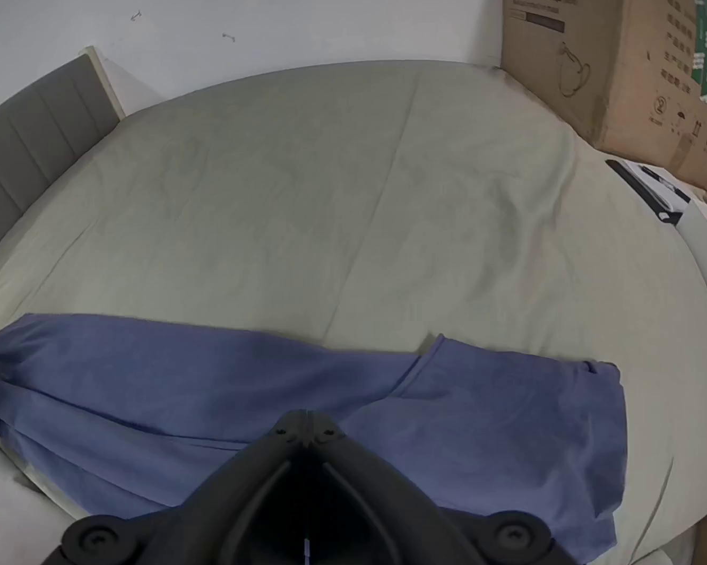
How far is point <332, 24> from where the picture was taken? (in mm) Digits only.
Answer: 750
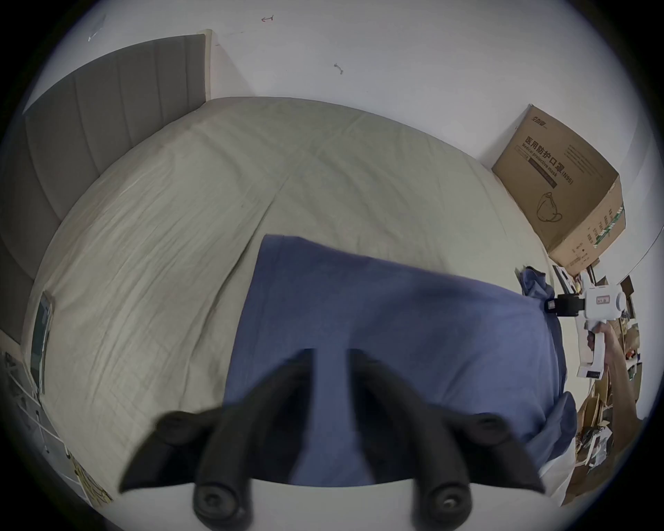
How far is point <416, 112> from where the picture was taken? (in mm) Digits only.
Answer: 648
